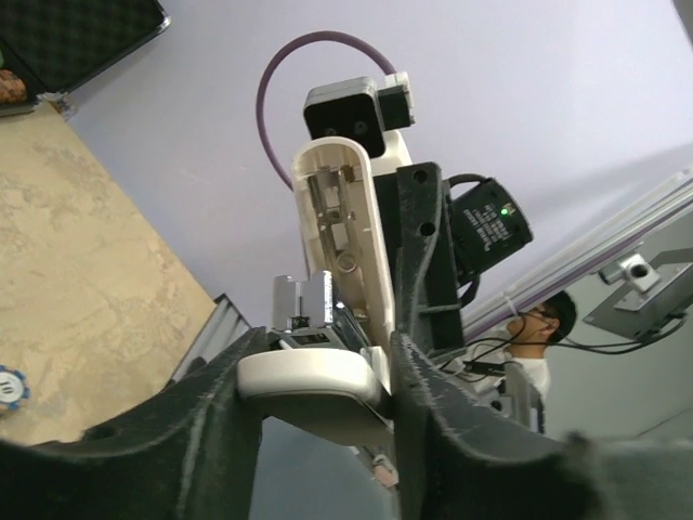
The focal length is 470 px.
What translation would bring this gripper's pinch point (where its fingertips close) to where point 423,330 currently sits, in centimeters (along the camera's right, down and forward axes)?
(4.2, 0.7, 6.5)

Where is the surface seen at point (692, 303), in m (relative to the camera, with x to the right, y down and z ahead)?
(0.488, 0.062, 0.642)

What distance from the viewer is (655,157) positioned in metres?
0.78

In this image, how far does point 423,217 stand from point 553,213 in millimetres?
670

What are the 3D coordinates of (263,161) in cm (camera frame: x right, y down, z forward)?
(-13.6, -16.1, 76.8)

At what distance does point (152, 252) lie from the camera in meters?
0.72

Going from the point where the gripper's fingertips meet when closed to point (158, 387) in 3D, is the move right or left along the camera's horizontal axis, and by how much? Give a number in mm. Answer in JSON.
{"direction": "left", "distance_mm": 219}

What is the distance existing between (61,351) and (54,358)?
0.040 ft

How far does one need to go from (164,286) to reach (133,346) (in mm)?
148

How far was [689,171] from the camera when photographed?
31.06 inches

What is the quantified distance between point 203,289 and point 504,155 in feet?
1.83

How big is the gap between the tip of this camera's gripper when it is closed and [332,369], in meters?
0.05

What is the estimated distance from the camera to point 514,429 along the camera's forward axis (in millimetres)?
74

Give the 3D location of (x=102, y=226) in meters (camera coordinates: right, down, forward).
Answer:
(-0.339, -0.046, 0.646)

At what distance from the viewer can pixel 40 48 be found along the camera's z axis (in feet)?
2.08

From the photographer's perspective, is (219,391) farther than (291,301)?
No

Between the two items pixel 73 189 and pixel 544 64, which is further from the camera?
pixel 544 64

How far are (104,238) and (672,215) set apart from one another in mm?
885

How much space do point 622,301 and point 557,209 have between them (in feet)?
0.70

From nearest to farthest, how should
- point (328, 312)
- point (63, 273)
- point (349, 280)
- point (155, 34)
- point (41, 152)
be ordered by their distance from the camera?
1. point (328, 312)
2. point (349, 280)
3. point (63, 273)
4. point (41, 152)
5. point (155, 34)

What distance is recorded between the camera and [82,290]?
1.770 ft

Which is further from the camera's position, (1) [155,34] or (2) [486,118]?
(2) [486,118]

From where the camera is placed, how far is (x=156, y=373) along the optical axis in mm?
568

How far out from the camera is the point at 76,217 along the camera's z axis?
1.991ft

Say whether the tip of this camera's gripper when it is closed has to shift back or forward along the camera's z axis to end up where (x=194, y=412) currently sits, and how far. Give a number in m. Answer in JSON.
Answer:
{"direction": "back", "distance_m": 0.065}

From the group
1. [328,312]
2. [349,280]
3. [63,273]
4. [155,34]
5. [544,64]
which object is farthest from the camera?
[544,64]

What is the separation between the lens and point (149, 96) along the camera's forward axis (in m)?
0.73
